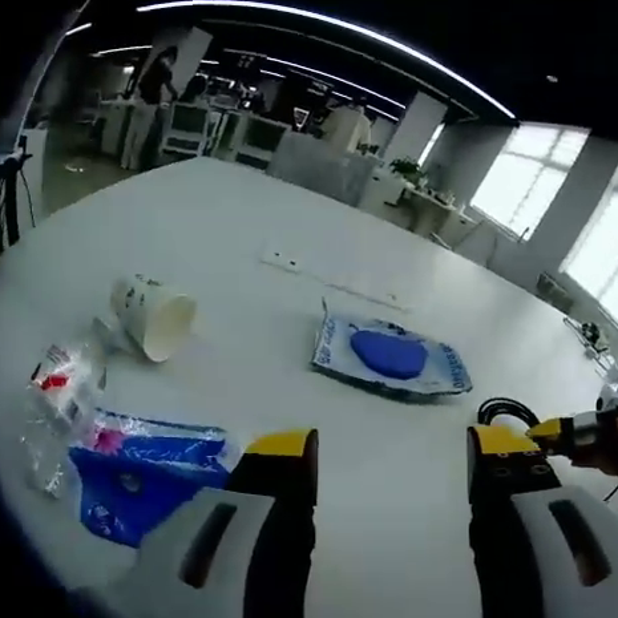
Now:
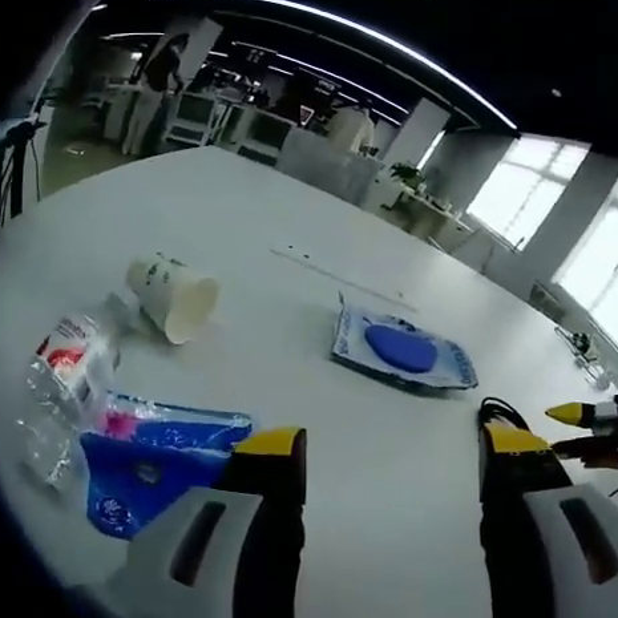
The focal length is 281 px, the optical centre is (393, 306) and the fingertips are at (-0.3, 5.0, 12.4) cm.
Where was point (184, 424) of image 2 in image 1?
[163, 439]
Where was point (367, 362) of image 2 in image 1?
[350, 370]
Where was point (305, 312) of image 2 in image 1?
[290, 321]
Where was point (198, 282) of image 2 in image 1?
[172, 302]
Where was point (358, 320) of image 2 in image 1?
[343, 327]
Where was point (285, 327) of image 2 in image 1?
[266, 338]
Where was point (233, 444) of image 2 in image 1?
[208, 457]
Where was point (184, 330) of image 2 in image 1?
[163, 348]
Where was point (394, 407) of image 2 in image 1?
[380, 415]
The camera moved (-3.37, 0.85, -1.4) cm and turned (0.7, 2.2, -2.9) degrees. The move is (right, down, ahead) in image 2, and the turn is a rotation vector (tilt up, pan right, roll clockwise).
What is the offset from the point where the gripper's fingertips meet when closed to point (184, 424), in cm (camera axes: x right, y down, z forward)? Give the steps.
In image 1: (163, 439)
Lens distortion: too large to triangulate
Estimated depth ≈ 14.6 cm
Right of the camera ≈ -15.0 cm
Down from the camera ≈ 8.5 cm
From the fingertips = (right, down, depth) − fingertips = (-15.0, 8.5, 14.6) − (-0.3, 5.0, 12.4) = (-14.7, 3.5, 2.2) cm
Would the fingertips close on that exact spot? no
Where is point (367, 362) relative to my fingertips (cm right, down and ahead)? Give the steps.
In image 1: (350, 370)
Lens distortion: small
Corrected for the turn = (350, 370) rotated by (-0.7, -2.2, 2.9) degrees = (335, 372)
Shift in x = 335 − 367 = -32 px
Pixels from centre = 335 − 393 = -58 px
Depth = (focal length × move right − pixels from centre × move ahead) / shift = (281 × (-3.37) − (-58) × (-1.4)) / (-32) = (-946.97 − 81.2) / (-32) = -1028.17 / (-32) = 32.1 cm
Right of the camera = (x − centre x) × depth / focal length = (367 − 393) × 32.1 / 281 = -3.0 cm
Down from the camera = (y − centre y) × depth / focal length = (362 − 306) × 32.1 / 281 = 6.4 cm
From the fingertips = (right, down, depth) − fingertips = (-3.0, 6.4, 32.1) − (-0.3, 5.0, 12.4) = (-2.7, 1.4, 19.7) cm
Would the fingertips close on that exact spot? no
